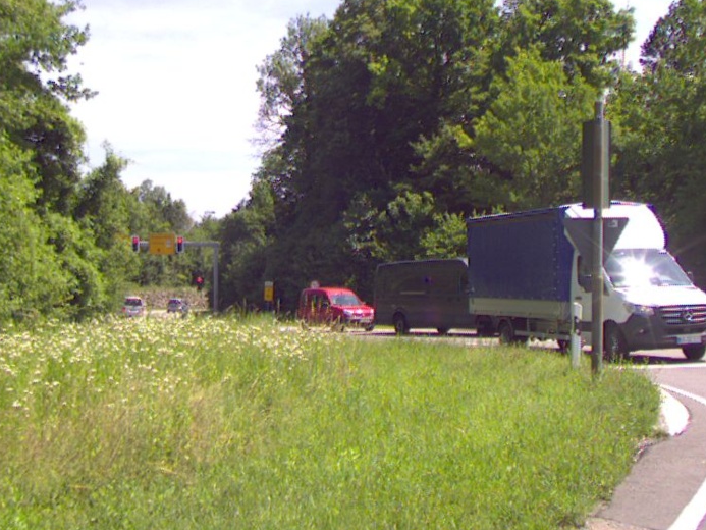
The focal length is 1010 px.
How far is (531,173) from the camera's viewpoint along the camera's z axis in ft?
184

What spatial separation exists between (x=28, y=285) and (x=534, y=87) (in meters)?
33.6

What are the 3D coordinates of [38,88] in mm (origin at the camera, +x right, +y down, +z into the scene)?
(-7804, -4223, 24262)

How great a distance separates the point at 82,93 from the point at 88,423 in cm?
1857

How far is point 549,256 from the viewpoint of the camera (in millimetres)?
22803

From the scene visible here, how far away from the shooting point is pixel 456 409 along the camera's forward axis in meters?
11.8

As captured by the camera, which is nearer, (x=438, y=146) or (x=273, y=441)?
(x=273, y=441)

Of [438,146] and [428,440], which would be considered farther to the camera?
[438,146]

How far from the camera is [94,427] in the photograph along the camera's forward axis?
26.0ft

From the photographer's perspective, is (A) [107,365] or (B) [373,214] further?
(B) [373,214]

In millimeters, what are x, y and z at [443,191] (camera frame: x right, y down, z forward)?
(5346, -4305, 63504)

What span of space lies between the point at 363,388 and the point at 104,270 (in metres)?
17.4

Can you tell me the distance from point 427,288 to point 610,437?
88.3ft

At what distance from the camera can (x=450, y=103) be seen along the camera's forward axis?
222ft

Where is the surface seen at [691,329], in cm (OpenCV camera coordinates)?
(625, 118, 2026)

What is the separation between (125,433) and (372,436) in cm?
260

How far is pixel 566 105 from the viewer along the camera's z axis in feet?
168

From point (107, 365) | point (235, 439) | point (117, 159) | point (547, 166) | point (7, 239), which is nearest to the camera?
point (235, 439)

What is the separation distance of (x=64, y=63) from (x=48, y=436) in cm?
1786

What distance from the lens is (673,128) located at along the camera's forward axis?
53.5 metres

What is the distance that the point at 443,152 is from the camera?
6644cm

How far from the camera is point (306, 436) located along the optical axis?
9.47 metres

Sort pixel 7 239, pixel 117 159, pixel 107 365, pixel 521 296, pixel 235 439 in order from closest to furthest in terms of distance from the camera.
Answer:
1. pixel 235 439
2. pixel 107 365
3. pixel 7 239
4. pixel 521 296
5. pixel 117 159
